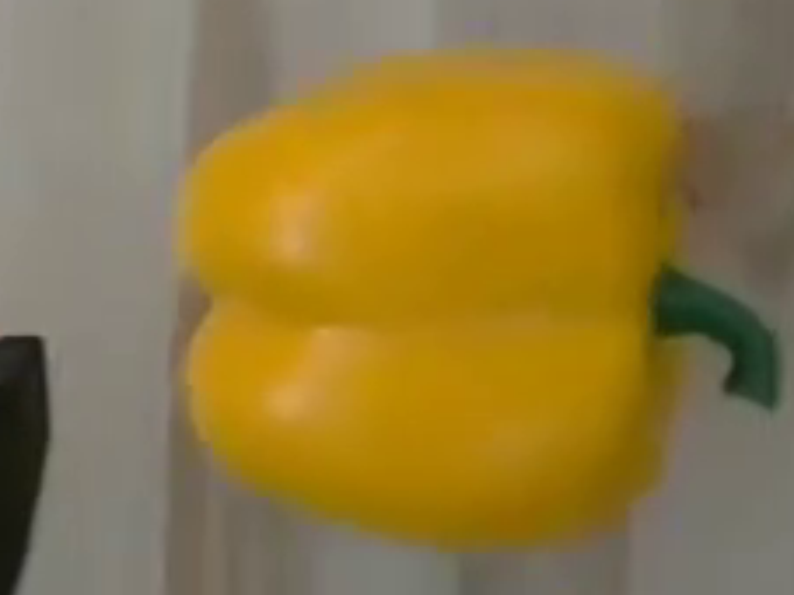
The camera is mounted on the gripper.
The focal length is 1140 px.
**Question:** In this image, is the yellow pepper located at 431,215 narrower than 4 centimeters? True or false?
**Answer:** False

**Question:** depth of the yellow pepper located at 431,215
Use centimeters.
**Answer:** Close to 15.3 centimeters.

